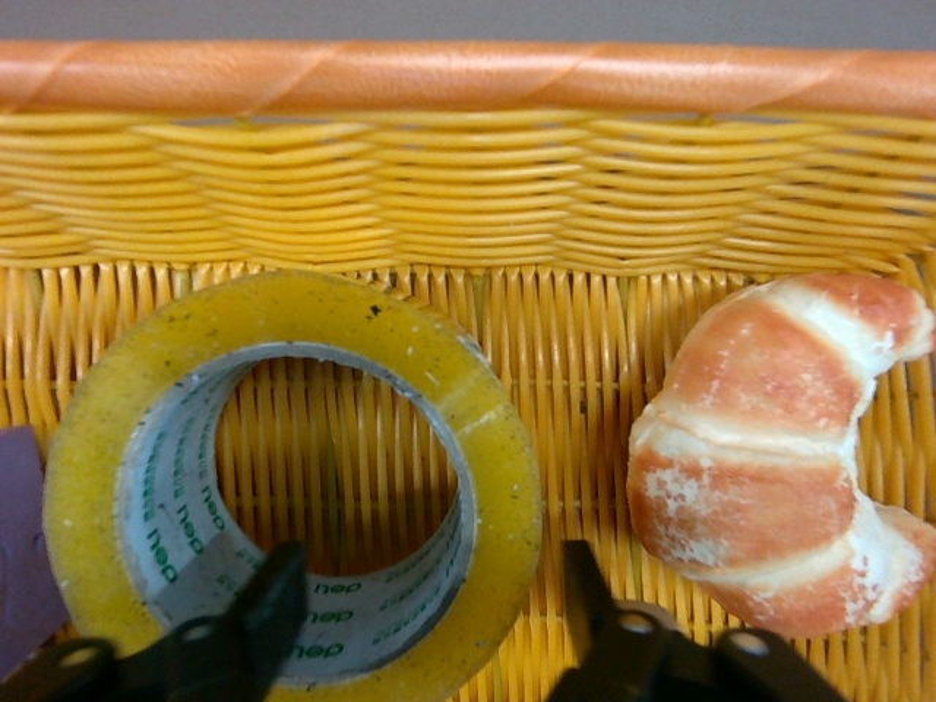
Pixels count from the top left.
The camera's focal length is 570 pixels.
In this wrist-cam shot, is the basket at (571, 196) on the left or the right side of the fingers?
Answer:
Right, as far as I can tell.
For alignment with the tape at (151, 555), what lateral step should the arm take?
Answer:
I'd say 67 mm to the left.
